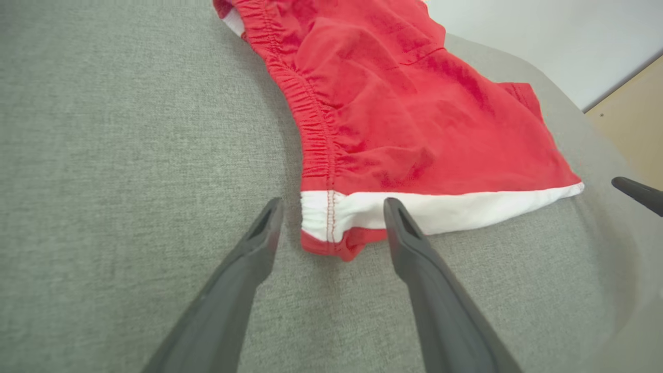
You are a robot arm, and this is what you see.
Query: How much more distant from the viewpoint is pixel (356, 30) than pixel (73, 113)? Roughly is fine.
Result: 0.06m
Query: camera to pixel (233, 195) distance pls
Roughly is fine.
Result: 0.12m
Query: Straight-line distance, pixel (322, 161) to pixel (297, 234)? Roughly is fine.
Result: 0.04m
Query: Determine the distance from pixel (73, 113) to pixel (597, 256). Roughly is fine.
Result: 0.39m
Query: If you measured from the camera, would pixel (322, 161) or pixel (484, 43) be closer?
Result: Pixel (322, 161)
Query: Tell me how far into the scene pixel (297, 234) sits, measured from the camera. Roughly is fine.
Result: 0.12m
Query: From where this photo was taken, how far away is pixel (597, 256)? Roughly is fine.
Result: 0.22m
